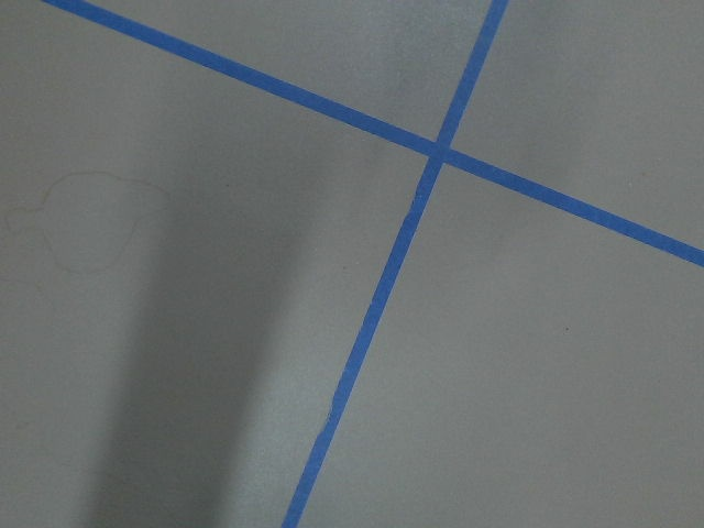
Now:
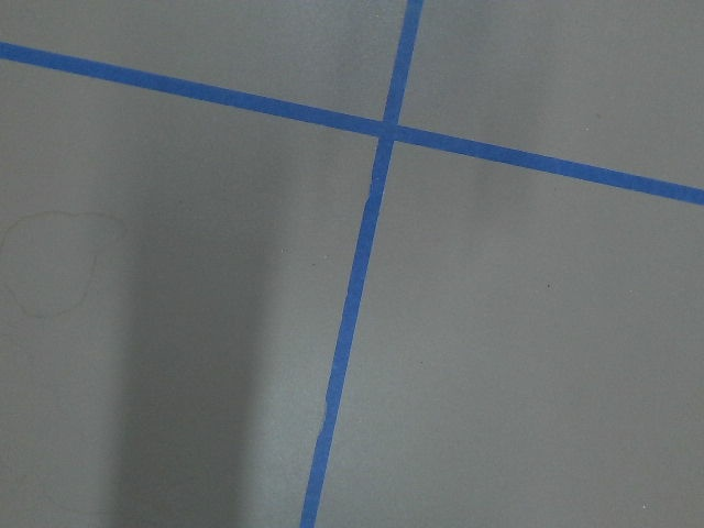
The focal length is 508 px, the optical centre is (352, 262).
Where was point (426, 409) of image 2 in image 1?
[427, 427]
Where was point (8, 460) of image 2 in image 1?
[12, 406]
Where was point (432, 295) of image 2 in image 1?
[453, 317]
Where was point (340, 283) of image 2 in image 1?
[366, 290]
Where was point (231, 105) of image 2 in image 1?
[293, 100]
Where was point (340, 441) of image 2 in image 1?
[338, 444]
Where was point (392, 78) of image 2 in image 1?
[451, 102]
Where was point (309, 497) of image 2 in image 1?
[299, 493]
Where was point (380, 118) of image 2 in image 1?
[433, 138]
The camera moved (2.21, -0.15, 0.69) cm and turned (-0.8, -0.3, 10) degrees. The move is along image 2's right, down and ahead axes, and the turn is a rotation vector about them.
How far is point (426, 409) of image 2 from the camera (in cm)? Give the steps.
Match in image 1: (427, 427)
Lens distortion: small
Corrected for the turn = (427, 427) rotated by (0.8, 0.3, -10) degrees = (456, 404)
Shift in x = 456 - 426 = 30 px
Pixels from centre = 456 - 352 = 104 px
Depth = (focal length × move right - pixels from centre × move ahead) / shift = (508 × 2.21 - 104 × 0.69) / 30 = (1122.68 - 71.76) / 30 = 1050.92 / 30 = 35.0 cm
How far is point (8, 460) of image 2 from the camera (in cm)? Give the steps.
Match in image 1: (12, 406)
Lens distortion: small
Corrected for the turn = (12, 406) rotated by (0.8, 0.3, -10) degrees = (47, 454)
Shift in x = 47 - 8 = 39 px
Pixels from centre = 47 - 352 = -305 px
Depth = (focal length × move right - pixels from centre × move ahead) / shift = (508 × 2.21 - (-305) × 0.69) / 39 = (1122.68 - (-210.45)) / 39 = 1333.13 / 39 = 34.2 cm
